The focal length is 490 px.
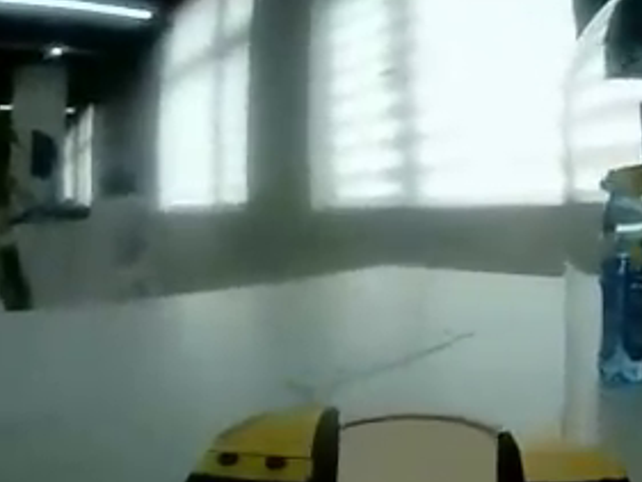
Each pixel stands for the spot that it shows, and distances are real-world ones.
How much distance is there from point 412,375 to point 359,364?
7.2 cm

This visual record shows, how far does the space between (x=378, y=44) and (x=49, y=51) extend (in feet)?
13.276

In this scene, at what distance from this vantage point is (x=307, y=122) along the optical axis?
8.287 ft

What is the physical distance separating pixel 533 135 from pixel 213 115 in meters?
2.454

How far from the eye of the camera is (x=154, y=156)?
173.95 inches

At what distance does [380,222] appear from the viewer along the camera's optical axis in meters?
2.123

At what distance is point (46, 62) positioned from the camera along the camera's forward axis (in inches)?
172.85

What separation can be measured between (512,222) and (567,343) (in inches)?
45.38

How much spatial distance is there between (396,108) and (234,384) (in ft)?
5.747

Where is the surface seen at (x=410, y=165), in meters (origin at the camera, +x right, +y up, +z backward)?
(0.370, 0.317, -1.985)

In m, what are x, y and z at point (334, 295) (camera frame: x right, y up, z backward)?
(0.026, -0.110, -0.971)

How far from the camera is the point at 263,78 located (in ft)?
9.416

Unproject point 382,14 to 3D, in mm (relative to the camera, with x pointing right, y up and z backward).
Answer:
(255, 1064, -2094)

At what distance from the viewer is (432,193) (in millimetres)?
1895

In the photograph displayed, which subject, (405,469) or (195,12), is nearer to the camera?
(405,469)

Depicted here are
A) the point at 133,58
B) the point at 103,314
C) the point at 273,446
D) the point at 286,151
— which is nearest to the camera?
the point at 273,446

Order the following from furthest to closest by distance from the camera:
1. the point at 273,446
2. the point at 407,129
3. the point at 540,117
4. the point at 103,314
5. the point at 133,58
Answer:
the point at 133,58 > the point at 407,129 > the point at 540,117 > the point at 103,314 > the point at 273,446

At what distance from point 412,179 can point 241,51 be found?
1789 millimetres

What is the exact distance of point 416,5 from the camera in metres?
1.928

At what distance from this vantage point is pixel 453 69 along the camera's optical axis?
1789mm

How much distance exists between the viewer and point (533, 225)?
1.545 m

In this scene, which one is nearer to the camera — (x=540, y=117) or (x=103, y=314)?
(x=103, y=314)

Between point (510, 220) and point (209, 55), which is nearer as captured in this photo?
point (510, 220)
